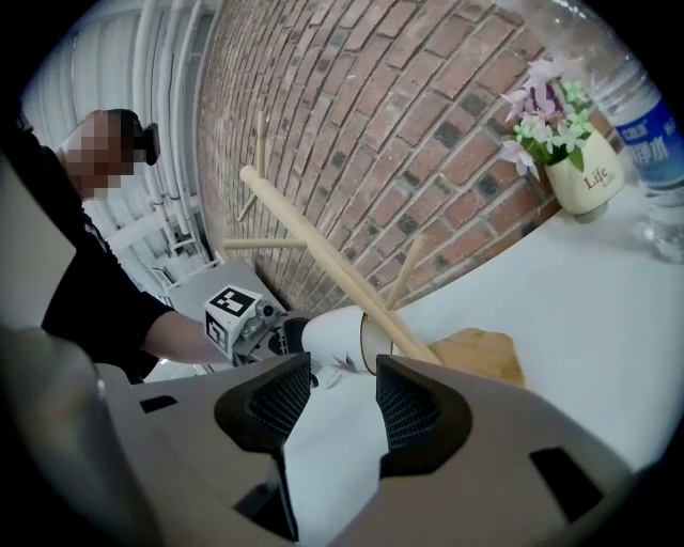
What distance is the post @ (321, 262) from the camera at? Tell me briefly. The depth is 14.3 cm.
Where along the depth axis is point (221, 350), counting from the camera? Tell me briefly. I'd say 19.0 cm.
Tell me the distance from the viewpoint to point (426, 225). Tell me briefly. The depth is 32.1 cm.
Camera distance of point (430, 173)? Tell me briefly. It's about 26.5 cm away.
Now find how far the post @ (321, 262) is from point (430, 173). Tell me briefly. Around 29.5 cm, point to point.
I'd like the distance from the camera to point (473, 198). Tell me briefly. Close to 23.8 cm.
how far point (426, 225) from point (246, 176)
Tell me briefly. I'd say 34.0 cm.
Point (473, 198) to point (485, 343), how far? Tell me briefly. I get 26.1 cm.
